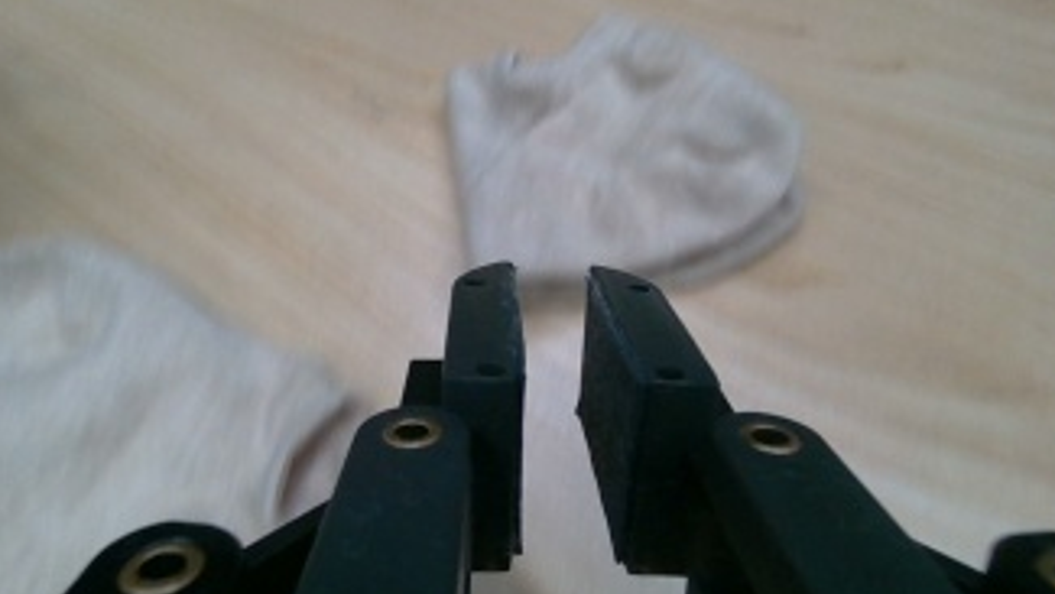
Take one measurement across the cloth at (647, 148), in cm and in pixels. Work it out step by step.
True span ~ 8.8 cm
Opposite edges: (456, 154), (800, 145)
Apparent span = sqrt((800 - 456)**2 + (154 - 145)**2) = 344 px
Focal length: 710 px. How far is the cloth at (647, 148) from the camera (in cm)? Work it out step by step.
Depth = focal length * true span / apparent span = 710 * 8.8 / 344 = 18.2 cm
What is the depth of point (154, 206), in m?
0.201
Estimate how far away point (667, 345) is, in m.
0.082
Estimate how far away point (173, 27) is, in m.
0.254
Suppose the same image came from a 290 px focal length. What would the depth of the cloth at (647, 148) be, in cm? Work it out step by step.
Depth = focal length * true span / apparent span = 290 * 8.8 / 344 = 7.4 cm
